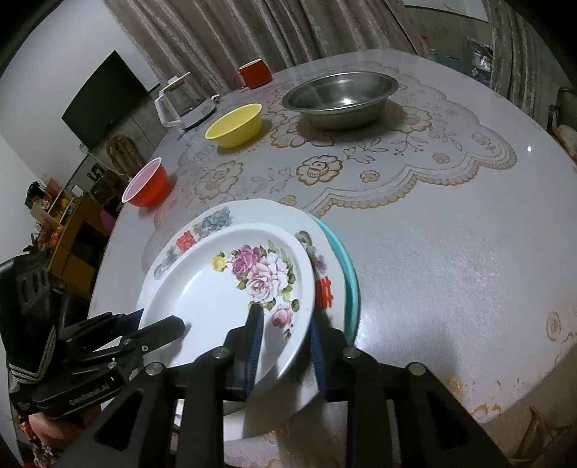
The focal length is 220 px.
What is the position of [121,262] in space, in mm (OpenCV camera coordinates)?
(-303, 20, 333)

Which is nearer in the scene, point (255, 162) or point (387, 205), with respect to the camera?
point (387, 205)

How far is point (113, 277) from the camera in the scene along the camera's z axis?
320 mm

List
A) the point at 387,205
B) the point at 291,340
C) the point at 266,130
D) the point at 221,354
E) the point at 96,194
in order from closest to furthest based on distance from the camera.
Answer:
1. the point at 221,354
2. the point at 291,340
3. the point at 387,205
4. the point at 266,130
5. the point at 96,194

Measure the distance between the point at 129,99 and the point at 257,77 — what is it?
69.71 inches

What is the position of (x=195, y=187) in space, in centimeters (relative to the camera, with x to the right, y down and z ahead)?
(-14.7, -10.8, 33.9)

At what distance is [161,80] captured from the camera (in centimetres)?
121.1

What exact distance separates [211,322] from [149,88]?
7.195 ft

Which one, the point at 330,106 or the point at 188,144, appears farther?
the point at 188,144

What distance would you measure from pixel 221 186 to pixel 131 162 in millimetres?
2265

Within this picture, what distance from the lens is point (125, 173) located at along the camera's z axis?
73.13 inches

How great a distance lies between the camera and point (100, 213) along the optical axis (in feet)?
6.750

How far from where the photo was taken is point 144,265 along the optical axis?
0.948 ft

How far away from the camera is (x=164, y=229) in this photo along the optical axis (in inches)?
12.33

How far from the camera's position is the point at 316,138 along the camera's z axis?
0.928 feet

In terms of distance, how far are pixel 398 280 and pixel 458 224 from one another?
8.2cm

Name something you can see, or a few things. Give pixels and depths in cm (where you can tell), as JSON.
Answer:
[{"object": "steel bowl", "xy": [341, 95], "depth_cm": 30.7}, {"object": "teal plate", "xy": [349, 273]}, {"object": "yellow bowl", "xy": [234, 124]}, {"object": "red bowl", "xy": [145, 183], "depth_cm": 32.5}]

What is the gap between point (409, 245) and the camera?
0.162 meters
